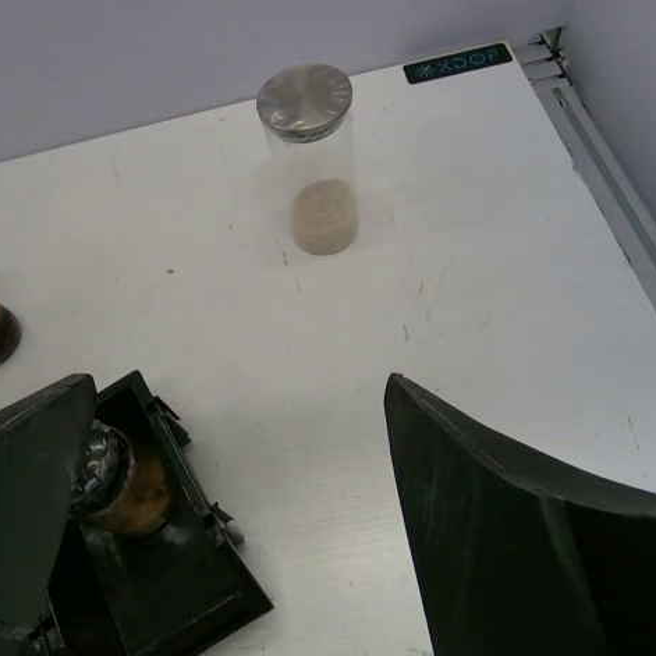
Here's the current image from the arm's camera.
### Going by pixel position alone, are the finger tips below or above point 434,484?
above

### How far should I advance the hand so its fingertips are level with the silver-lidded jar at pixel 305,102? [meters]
0.283

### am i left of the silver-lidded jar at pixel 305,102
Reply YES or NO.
YES

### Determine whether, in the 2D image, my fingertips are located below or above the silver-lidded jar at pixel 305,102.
below

